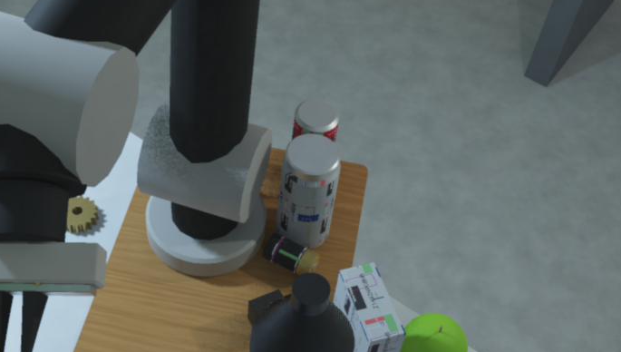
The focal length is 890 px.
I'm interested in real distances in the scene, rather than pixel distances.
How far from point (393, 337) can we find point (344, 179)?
35.9 cm

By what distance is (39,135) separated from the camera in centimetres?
62.4

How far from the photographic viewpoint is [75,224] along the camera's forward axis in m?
1.063

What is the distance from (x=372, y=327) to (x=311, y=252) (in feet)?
0.724

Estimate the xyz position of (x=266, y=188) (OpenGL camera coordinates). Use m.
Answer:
(-0.056, -0.016, -1.141)

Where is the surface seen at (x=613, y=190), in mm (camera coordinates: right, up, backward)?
(719, -36, -2115)

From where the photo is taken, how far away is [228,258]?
1029 mm

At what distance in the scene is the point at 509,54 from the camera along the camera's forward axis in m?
2.388

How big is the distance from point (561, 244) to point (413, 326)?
1.129 m

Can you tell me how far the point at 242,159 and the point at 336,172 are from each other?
4.70 inches

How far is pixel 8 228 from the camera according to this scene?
61.9 cm

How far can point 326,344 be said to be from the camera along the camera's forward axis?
709 millimetres

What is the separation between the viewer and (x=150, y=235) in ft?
3.417

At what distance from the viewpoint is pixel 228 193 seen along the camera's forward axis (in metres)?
0.940

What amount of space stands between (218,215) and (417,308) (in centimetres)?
97.0

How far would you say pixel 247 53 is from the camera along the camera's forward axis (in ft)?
2.828

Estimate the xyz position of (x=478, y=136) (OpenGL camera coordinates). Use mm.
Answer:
(412, 97, -2188)
